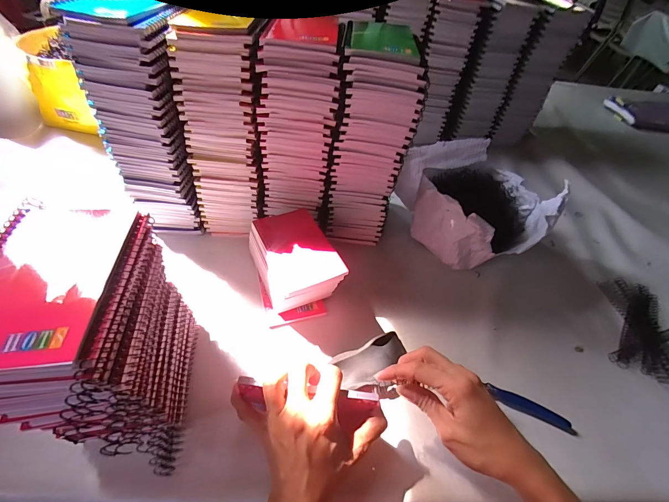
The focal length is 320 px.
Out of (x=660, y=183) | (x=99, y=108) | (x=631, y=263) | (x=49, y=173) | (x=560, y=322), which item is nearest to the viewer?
(x=99, y=108)

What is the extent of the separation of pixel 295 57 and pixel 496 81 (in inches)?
22.49

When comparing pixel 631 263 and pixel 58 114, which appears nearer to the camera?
pixel 631 263

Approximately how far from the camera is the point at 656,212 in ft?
2.125

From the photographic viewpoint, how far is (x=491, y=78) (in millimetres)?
708

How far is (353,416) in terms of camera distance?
289 mm

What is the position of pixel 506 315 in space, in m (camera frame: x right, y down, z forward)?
(0.250, 0.094, 0.459)

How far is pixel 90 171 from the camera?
0.649 meters

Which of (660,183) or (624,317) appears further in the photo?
(660,183)

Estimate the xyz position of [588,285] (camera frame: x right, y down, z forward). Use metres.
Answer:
(0.410, 0.056, 0.510)

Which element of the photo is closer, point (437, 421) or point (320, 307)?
point (437, 421)

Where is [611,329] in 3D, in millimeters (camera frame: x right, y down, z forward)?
(395, 111, 451)

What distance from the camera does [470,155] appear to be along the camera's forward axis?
21.79 inches

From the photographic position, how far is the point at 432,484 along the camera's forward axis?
0.316 meters

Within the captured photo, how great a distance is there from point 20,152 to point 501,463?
862 millimetres

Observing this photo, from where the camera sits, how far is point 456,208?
46.0cm

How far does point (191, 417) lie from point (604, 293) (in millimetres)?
604

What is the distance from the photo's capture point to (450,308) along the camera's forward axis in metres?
0.461

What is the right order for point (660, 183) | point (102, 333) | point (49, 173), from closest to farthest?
point (102, 333) < point (49, 173) < point (660, 183)

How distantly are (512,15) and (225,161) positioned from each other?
0.635 meters

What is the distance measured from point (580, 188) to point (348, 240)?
1.668 ft

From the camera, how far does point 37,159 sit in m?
0.599

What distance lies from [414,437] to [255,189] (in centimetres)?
37.0
